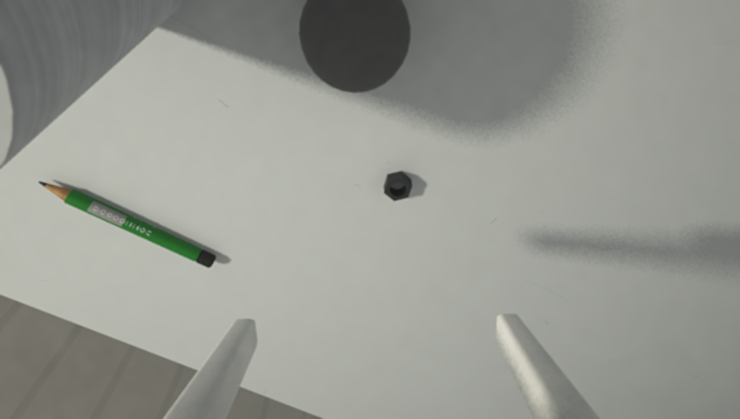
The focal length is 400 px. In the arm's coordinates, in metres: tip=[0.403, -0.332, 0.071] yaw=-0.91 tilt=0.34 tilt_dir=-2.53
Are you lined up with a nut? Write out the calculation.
Nut: pixel (400, 191)
Going straight down, the gripper lands at: (376, 169)
Error right in the picture ~ 0.012 m
Error up in the picture ~ -0.012 m
Picture right, in the arm's axes = (cos(yaw), sin(yaw)) = (cos(-0.91), sin(-0.91)) = (0.614, -0.790)
Picture up, in the arm's axes = (-sin(yaw), cos(yaw)) = (0.790, 0.614)
Move = error right * picture right + error up * picture up = 0.012 * (0.614, -0.790) + (-0.012) * (0.790, 0.614) = (-0.002, -0.017) m
Target = tip + move = (0.403, -0.332) + (-0.002, -0.017) = (0.401, -0.349) m
Length of the move = sqrt((-0.002)**2 + (-0.017)**2) = 0.017 m
Lined up (within 0.02 m)? 0.017 < 0.02, so yes
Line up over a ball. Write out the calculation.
Ball: pixel (354, 41)
Going straight down, the gripper lands at: (376, 169)
Error right in the picture ~ -0.007 m
Error up in the picture ~ 0.073 m
Picture right, in the arm's axes = (cos(yaw), sin(yaw)) = (cos(-0.91), sin(-0.91)) = (0.614, -0.790)
Picture up, in the arm's axes = (-sin(yaw), cos(yaw)) = (0.790, 0.614)
Move = error right * picture right + error up * picture up = -0.007 * (0.614, -0.790) + 0.073 * (0.790, 0.614) = (0.053, 0.050) m
Target = tip + move = (0.403, -0.332) + (0.053, 0.050) = (0.456, -0.282) m
Length of the move = sqrt(0.053**2 + 0.050**2) = 0.073 m
Already lined up (within 0.02 m)? 0.073 >= 0.02, so no
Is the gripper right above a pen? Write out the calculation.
Pen: pixel (132, 224)
Going straight down, the gripper lands at: (376, 169)
Error right in the picture ~ -0.134 m
Error up in the picture ~ -0.030 m
Picture right, in the arm's axes = (cos(yaw), sin(yaw)) = (cos(-0.91), sin(-0.91)) = (0.614, -0.790)
Picture up, in the arm's axes = (-sin(yaw), cos(yaw)) = (0.790, 0.614)
Move = error right * picture right + error up * picture up = -0.134 * (0.614, -0.790) + (-0.030) * (0.790, 0.614) = (-0.106, 0.087) m
Target = tip + move = (0.403, -0.332) + (-0.106, 0.087) = (0.297, -0.245) m
Length of the move = sqrt((-0.106)**2 + 0.087**2) = 0.137 m
Lined up (within 0.02 m)? 0.137 >= 0.02, so no
